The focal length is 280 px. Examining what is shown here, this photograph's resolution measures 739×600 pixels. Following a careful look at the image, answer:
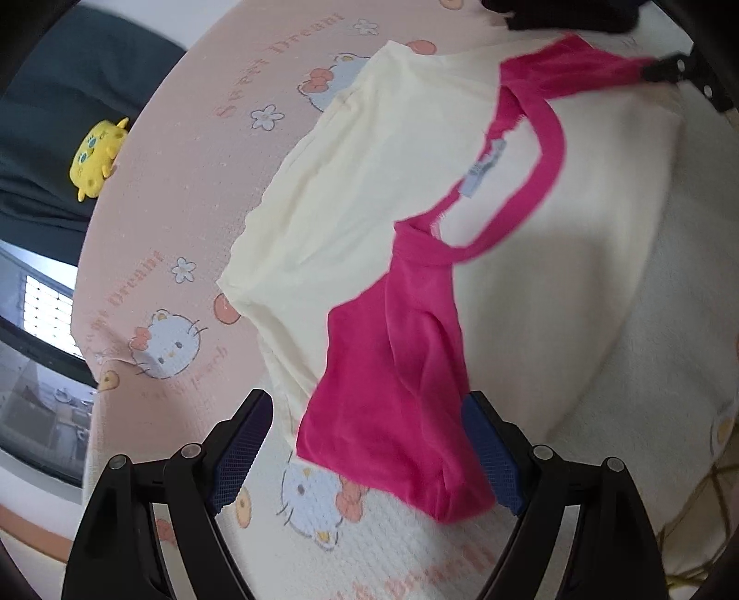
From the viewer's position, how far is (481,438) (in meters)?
0.090

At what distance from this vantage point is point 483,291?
0.553 ft

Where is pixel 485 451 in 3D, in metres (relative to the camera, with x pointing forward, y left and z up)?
(0.086, -0.042, -0.050)

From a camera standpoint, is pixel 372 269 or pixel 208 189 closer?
pixel 372 269

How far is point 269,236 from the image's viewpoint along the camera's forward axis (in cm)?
37.6

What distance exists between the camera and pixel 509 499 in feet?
0.205

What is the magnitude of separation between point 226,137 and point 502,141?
1.398 ft

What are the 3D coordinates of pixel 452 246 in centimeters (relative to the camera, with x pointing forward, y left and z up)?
(19.1, -6.0, 4.5)

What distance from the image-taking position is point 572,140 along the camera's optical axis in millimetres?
137

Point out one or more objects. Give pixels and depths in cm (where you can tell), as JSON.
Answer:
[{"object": "pink cartoon-cat printed bedsheet", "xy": [185, 208], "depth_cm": 38.7}, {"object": "yellow plush toy", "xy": [97, 157]}, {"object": "pink ribbed collar", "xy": [553, 146], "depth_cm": 14.5}]

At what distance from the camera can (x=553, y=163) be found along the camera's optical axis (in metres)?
0.145

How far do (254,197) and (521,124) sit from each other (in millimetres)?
384

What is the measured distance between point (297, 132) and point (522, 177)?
0.375 metres

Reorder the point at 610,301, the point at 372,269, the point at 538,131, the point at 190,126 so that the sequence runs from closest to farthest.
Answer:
1. the point at 610,301
2. the point at 538,131
3. the point at 372,269
4. the point at 190,126

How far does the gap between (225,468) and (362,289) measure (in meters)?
0.191

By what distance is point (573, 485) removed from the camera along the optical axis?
0.176 feet

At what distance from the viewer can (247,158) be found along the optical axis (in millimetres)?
390

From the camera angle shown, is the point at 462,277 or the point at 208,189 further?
the point at 208,189
